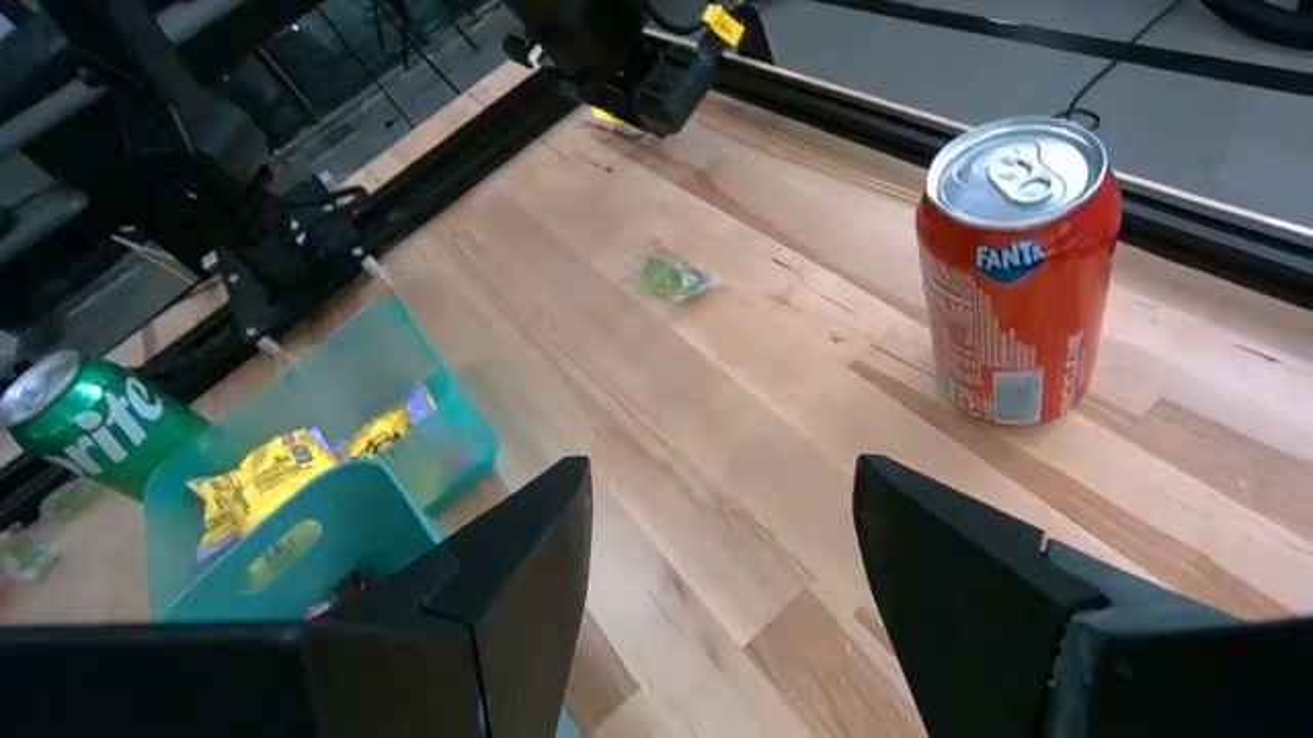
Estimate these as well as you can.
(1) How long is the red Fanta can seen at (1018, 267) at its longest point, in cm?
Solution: Probably 12.7 centimeters.
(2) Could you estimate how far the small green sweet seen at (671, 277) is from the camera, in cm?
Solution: I'd say 43.9 centimeters.
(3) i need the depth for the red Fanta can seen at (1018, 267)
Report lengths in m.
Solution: It's roughly 0.218 meters from the lens.
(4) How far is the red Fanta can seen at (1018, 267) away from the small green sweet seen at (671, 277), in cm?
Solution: I get 24.9 centimeters.
